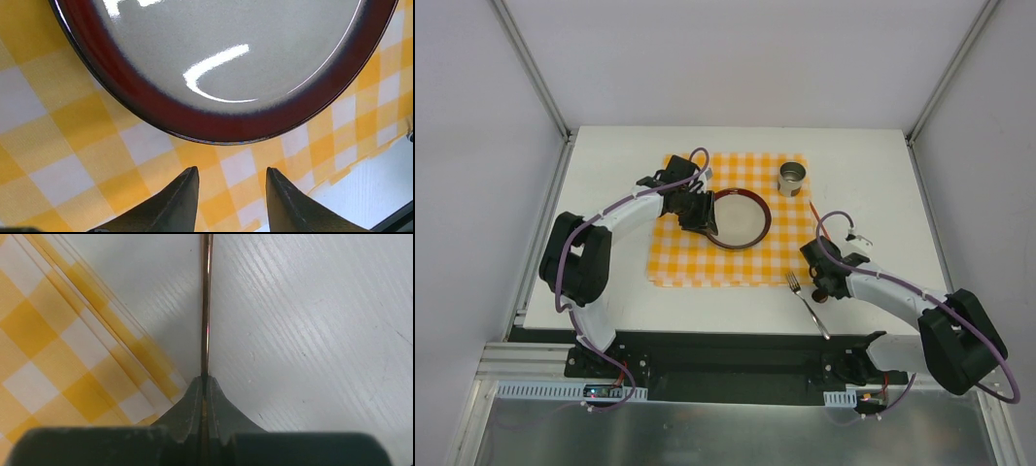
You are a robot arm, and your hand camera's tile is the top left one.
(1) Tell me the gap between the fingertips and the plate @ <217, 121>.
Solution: 4.7 cm
